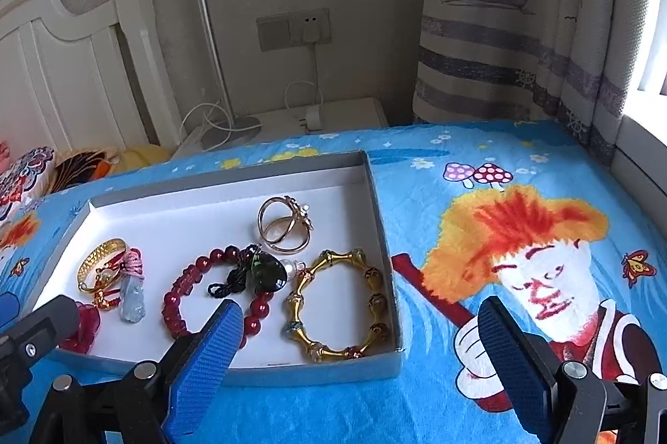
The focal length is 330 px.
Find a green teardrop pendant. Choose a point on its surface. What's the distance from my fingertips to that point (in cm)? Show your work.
Where the fingertips would meet: at (364, 307), depth ≈ 12.9 cm
Green teardrop pendant: at (267, 270), depth ≈ 19.0 cm
Ahead = object depth - fingertip depth = 19.0 - 12.9 = 6.1 cm
Right of the fingertips ≈ -5.8 cm
Down from the fingertips ≈ -0.4 cm
Straight-line distance = sqrt(ahead^2 + right^2 + down^2) = sqrt(6.1^2 + (-5.8)^2 + (-0.4)^2) = 8.4 cm
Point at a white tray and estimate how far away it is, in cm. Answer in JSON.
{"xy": [178, 219], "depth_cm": 26.0}
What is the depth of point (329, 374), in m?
0.140
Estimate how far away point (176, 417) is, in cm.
5.7
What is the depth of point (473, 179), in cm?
27.6
